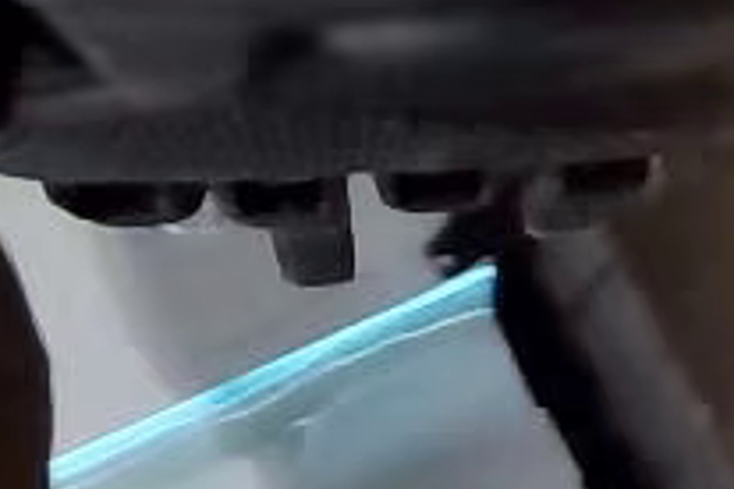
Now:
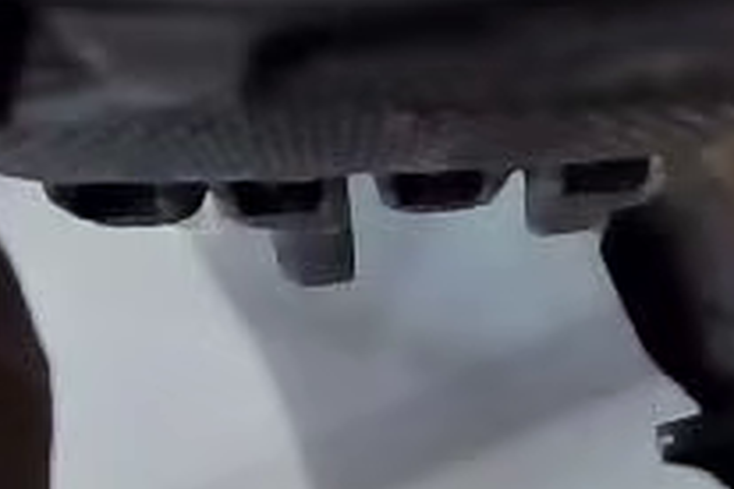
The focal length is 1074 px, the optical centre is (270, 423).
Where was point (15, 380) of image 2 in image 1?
on the gripper
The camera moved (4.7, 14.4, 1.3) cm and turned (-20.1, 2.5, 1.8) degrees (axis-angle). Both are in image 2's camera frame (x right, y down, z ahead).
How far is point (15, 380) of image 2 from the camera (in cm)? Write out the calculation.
Match in image 1: it moves with the camera, so can't triangulate
Estimated depth ≈ 6.5 cm
